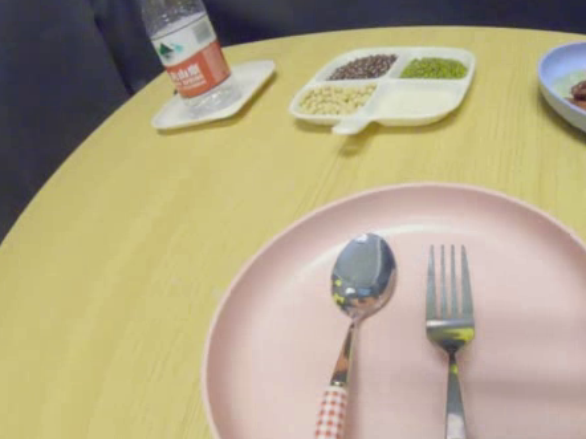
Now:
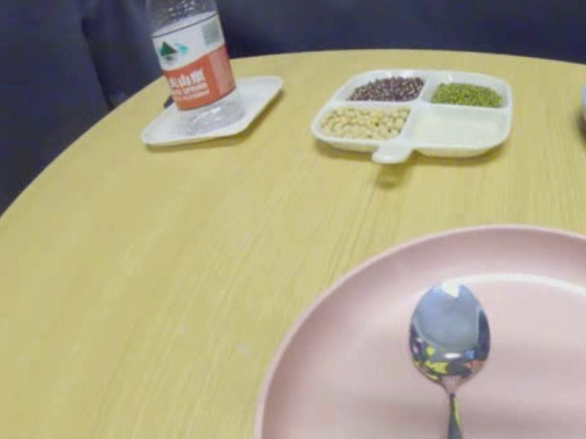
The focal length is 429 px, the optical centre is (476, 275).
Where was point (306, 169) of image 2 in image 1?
[285, 143]
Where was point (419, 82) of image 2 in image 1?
[392, 59]
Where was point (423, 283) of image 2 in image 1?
[350, 235]
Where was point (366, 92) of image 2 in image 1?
[344, 71]
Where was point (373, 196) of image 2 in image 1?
[334, 165]
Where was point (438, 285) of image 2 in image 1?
[359, 235]
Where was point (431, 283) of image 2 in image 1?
[356, 234]
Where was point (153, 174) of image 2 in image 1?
[161, 155]
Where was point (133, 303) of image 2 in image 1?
[139, 261]
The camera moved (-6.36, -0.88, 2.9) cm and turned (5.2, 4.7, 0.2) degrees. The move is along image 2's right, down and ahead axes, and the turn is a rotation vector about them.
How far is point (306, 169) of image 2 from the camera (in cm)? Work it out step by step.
In image 1: (285, 143)
Lens distortion: too large to triangulate
Depth ≈ 28.4 cm
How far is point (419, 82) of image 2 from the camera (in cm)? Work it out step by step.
In image 1: (392, 59)
Lens distortion: too large to triangulate
Depth ≈ 36.2 cm
